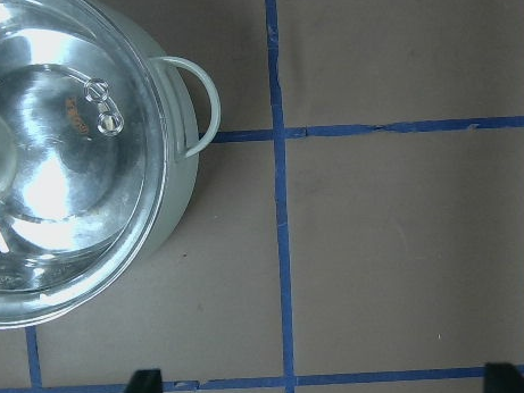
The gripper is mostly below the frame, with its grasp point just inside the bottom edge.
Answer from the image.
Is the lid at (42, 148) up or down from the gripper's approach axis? up
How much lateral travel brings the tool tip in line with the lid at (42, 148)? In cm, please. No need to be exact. 21 cm left
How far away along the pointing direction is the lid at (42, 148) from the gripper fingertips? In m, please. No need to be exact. 0.27 m
